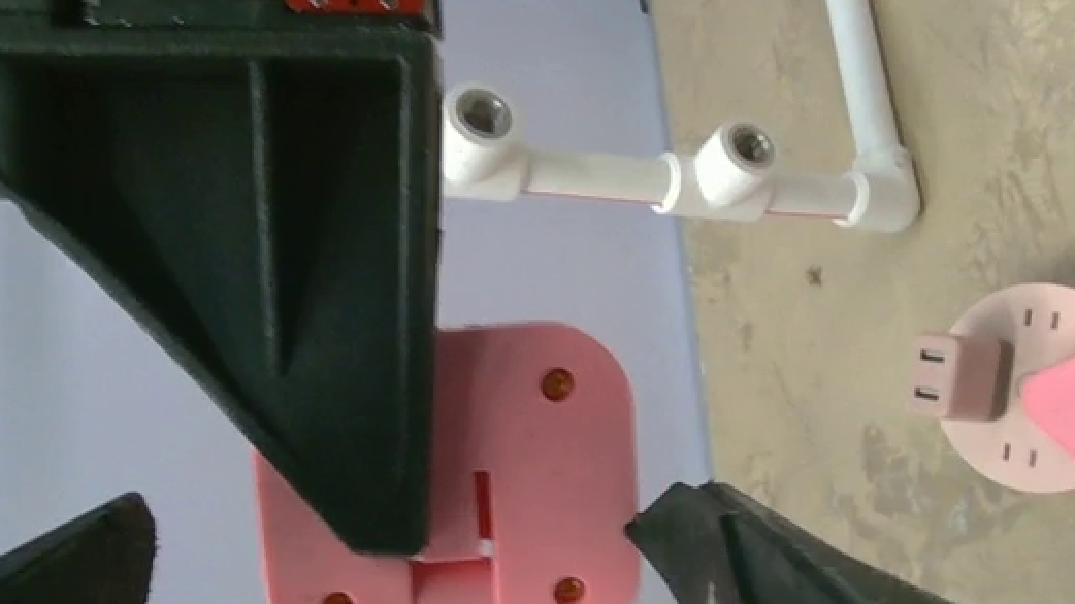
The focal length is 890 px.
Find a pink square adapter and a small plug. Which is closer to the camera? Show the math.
Pink square adapter: pixel (527, 473), depth ≈ 14.7 cm
Small plug: pixel (954, 376), depth ≈ 40.8 cm
Compare the depths: 14.7 < 40.8
Closer: pink square adapter
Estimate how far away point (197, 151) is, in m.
0.132
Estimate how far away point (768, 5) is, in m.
0.695
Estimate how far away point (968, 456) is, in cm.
44.7
